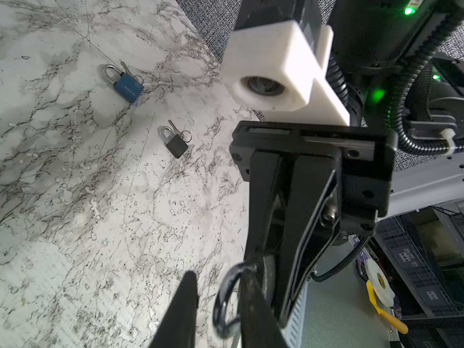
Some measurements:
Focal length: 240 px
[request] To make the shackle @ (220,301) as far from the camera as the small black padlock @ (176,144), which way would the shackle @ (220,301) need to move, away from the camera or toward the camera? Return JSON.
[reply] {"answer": "away from the camera"}
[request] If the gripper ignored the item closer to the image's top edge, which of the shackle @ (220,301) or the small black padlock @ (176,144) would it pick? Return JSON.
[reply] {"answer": "the shackle"}
